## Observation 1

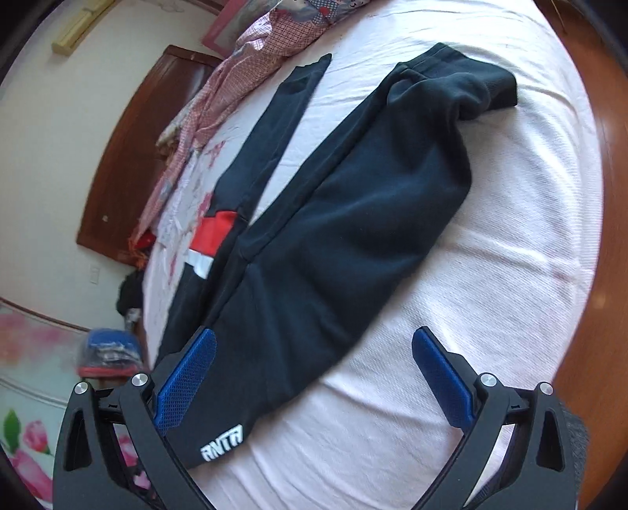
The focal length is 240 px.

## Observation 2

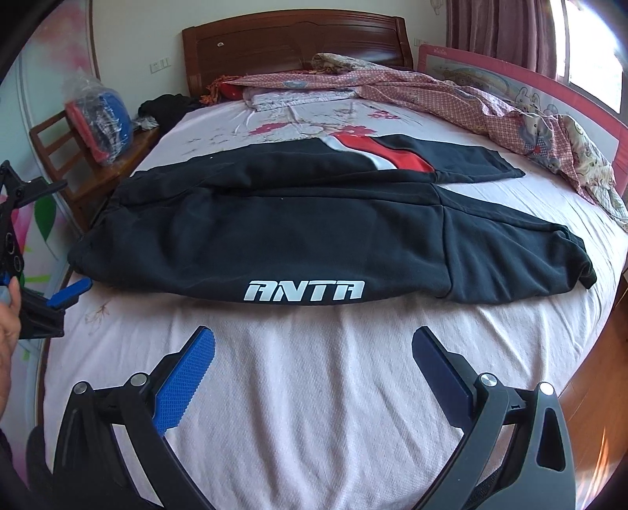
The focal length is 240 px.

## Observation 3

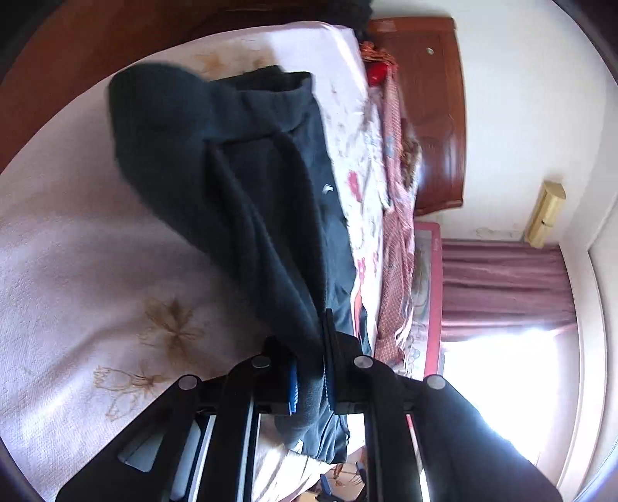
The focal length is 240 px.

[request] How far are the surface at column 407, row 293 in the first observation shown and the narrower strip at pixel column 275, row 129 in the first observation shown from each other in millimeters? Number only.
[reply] 321
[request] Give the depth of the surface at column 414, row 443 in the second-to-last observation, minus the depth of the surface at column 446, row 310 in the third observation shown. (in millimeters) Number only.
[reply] -1965
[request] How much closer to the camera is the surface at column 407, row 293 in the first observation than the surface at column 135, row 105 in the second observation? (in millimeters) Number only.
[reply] 1002
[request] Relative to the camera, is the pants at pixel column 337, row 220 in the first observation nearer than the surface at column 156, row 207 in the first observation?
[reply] Yes.
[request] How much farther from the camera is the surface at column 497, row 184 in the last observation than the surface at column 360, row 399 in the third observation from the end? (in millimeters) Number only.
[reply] 1488
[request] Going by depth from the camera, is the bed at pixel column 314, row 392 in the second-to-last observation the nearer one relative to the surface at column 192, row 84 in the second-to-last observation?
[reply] Yes.
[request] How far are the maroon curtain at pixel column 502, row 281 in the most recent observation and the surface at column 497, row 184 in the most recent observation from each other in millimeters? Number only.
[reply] 1041
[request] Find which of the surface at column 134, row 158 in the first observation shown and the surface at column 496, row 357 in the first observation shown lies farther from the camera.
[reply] surface at column 134, row 158 in the first observation shown
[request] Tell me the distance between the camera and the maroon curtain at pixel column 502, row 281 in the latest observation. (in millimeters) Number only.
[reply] 1941
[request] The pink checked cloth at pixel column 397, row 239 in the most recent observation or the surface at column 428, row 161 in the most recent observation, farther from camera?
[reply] surface at column 428, row 161 in the most recent observation
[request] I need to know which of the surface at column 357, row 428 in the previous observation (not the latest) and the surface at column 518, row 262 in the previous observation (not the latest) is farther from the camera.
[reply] surface at column 518, row 262 in the previous observation (not the latest)
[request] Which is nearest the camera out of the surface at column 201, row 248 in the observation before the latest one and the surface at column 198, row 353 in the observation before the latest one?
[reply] surface at column 198, row 353 in the observation before the latest one
